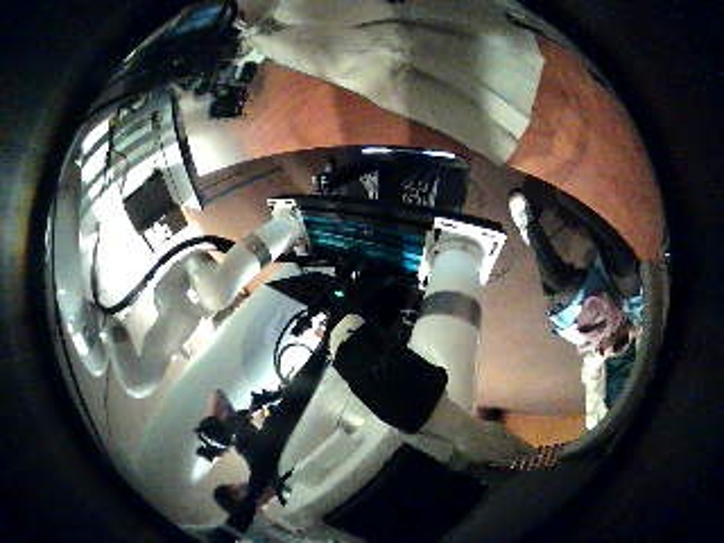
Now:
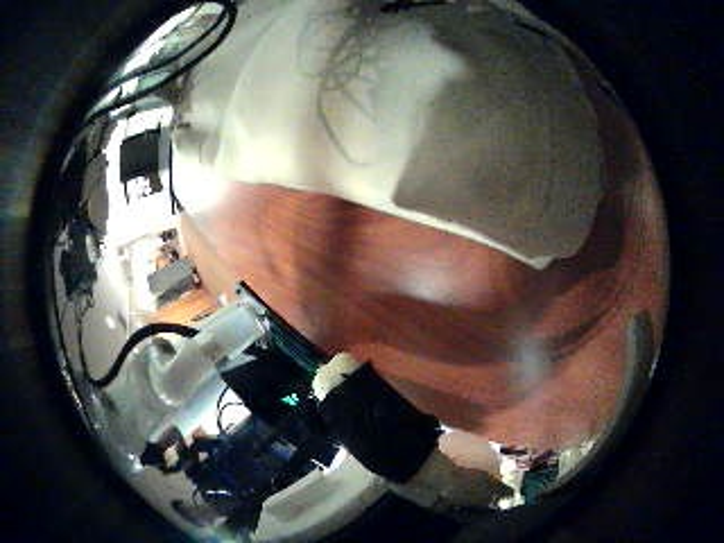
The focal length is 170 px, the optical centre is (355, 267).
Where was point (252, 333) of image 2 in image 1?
[289, 230]
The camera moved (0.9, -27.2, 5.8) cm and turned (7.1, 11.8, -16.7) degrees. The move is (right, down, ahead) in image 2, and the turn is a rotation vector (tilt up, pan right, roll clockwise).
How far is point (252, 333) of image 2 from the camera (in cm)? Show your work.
Match in image 1: (289, 230)
Lens distortion: too large to triangulate
Estimated depth: about 35.8 cm
